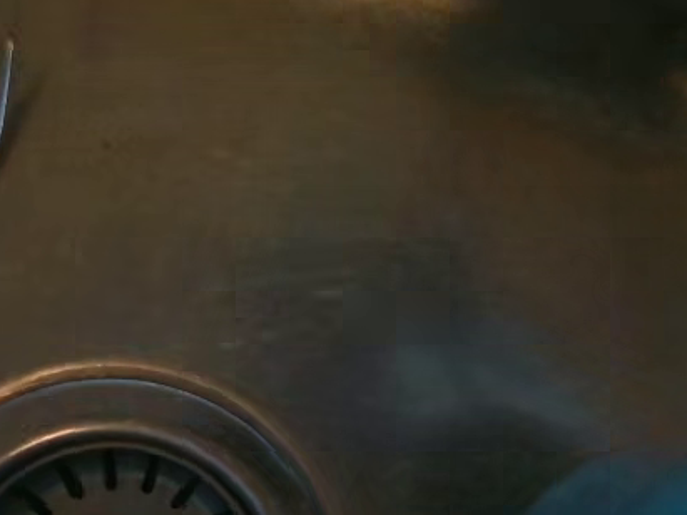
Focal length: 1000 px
spatial distance the surface at (283, 77) to the surface at (258, 300) = 0.060 m
depth reading for the surface at (350, 378) = 0.263 m
the surface at (577, 311) ↔ the surface at (142, 42) distance = 0.135 m
the surface at (156, 96) depth = 0.261 m
range to the surface at (258, 300) = 0.261 m
3D distance between the surface at (156, 96) and the surface at (350, 378) = 0.090 m
range to the surface at (296, 97) = 0.265 m
